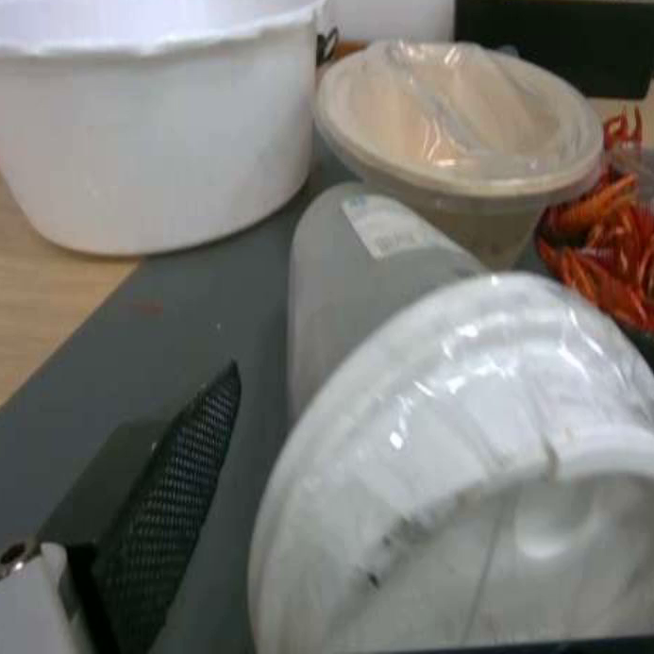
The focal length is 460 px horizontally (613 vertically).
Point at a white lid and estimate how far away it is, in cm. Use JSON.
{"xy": [463, 89], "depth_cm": 29.6}
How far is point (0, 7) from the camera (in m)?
0.294
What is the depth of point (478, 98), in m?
0.289
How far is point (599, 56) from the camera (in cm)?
51.2
